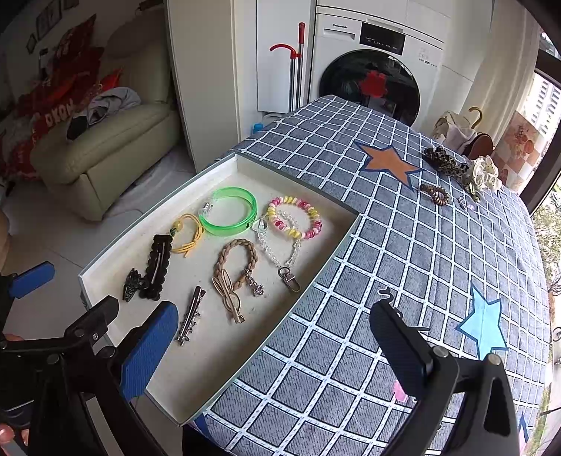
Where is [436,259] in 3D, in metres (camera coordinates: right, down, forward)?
(0.220, 0.042, 0.264)

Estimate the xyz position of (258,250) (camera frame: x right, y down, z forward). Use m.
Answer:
(-0.025, 0.026, 0.259)

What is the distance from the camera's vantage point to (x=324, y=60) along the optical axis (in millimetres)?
808

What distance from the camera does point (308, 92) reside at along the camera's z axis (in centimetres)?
95.6

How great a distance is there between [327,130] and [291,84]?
510mm

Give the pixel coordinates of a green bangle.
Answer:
(229, 212)

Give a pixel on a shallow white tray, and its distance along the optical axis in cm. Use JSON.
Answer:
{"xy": [161, 212], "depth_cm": 27.1}

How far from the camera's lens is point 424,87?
75.4 centimetres

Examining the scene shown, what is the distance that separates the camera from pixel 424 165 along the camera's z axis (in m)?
0.41

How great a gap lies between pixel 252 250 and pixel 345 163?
0.797ft

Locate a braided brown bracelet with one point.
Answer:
(239, 262)

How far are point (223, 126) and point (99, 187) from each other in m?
0.59

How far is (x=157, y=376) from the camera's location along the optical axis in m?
0.16

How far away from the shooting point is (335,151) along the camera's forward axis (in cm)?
40.6

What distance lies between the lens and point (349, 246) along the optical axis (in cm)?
27.4

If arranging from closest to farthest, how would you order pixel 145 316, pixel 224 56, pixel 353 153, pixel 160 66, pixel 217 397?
pixel 217 397 → pixel 145 316 → pixel 353 153 → pixel 224 56 → pixel 160 66

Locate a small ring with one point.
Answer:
(464, 204)

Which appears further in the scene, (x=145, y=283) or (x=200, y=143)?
(x=200, y=143)

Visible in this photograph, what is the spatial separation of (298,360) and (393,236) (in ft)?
0.67

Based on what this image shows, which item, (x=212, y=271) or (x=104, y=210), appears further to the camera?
(x=104, y=210)

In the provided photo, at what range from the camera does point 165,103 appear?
92.8 centimetres

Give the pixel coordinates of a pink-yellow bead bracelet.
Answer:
(294, 217)

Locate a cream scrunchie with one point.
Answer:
(485, 173)
